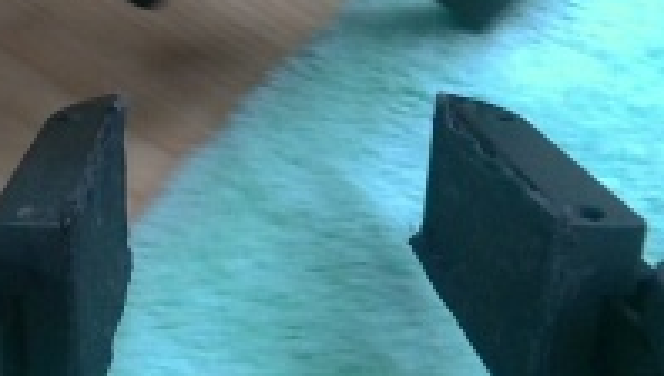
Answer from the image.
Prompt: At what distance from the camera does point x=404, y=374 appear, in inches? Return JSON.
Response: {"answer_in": 4.8}

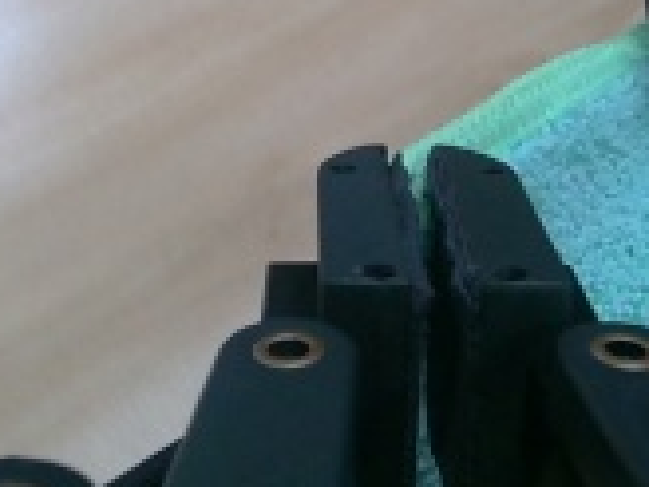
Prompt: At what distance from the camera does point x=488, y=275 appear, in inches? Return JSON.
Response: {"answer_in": 3.2}

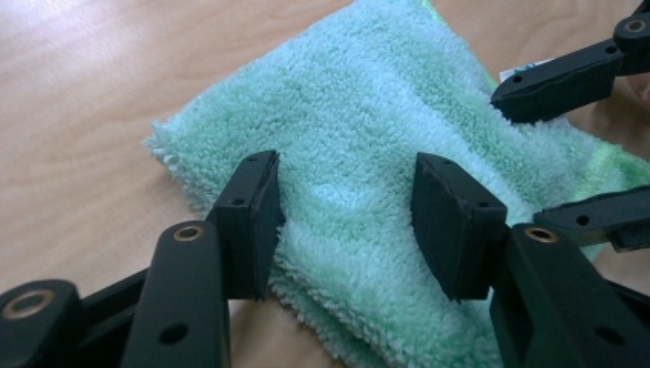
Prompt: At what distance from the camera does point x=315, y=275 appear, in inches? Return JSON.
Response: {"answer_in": 3.4}

